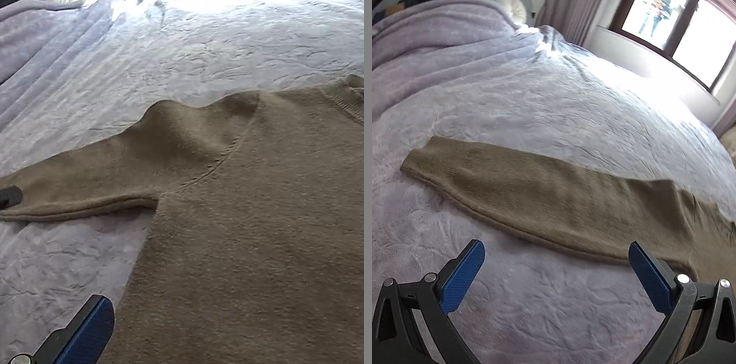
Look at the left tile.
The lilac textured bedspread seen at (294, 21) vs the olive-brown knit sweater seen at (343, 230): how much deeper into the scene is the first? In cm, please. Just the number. 30.3
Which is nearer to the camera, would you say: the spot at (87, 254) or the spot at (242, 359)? spot at (242, 359)
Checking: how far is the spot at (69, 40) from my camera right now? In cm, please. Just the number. 89.4
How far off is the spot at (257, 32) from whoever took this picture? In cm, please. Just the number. 50.0
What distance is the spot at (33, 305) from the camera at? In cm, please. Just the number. 25.7
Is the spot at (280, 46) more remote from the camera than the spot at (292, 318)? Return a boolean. true
